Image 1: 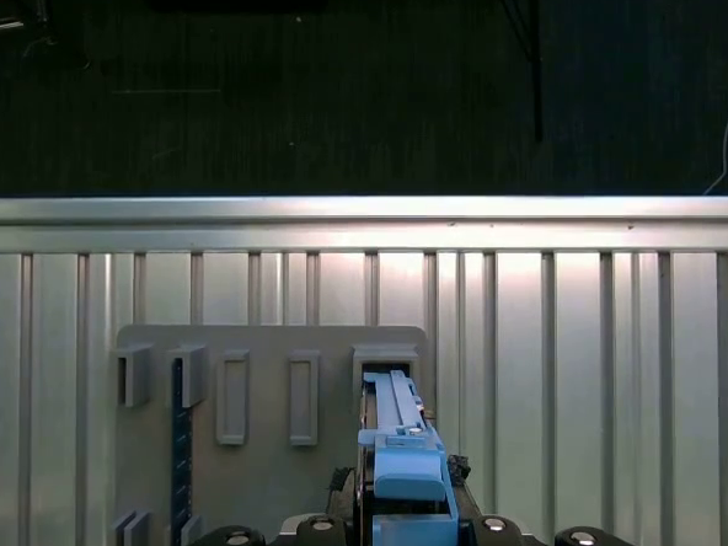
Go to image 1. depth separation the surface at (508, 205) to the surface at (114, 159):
834mm
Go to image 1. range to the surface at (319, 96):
1166mm
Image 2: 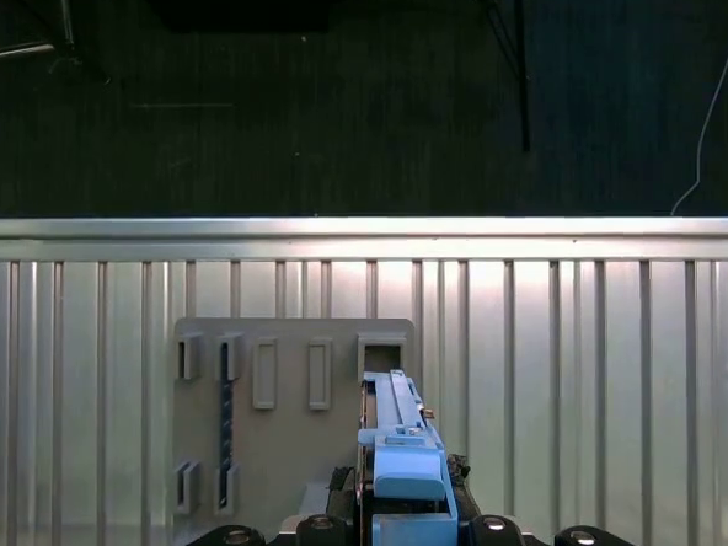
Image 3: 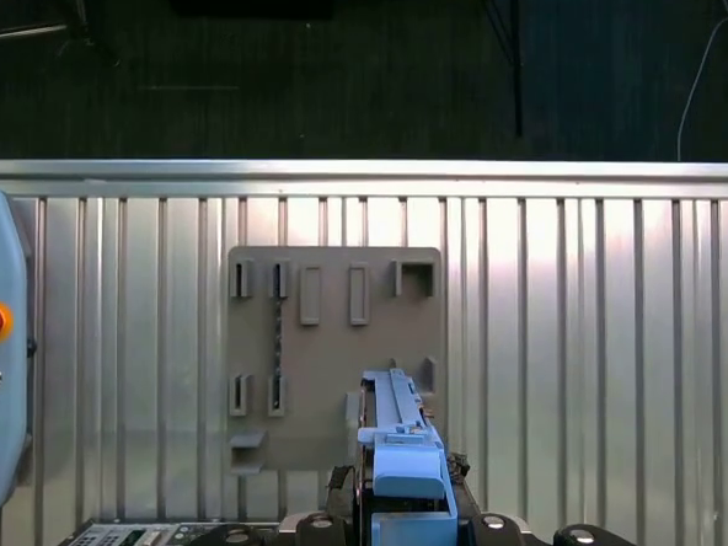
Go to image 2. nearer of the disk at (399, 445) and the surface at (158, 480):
the disk at (399, 445)
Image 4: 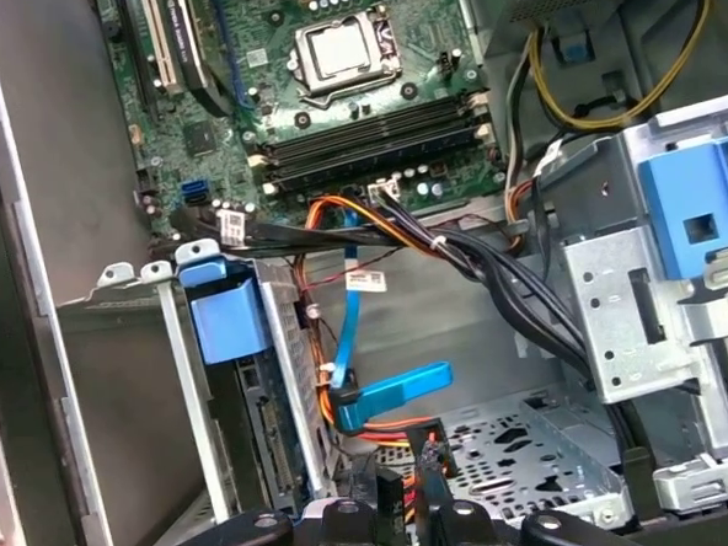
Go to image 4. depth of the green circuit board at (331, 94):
332mm
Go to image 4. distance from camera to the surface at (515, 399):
336mm
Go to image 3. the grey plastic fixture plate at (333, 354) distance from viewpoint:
466mm
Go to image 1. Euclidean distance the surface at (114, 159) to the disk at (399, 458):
1237mm
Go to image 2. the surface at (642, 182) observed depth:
1243mm
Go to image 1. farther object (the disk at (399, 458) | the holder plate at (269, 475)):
the holder plate
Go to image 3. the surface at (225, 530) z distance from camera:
105mm
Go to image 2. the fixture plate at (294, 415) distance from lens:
408mm
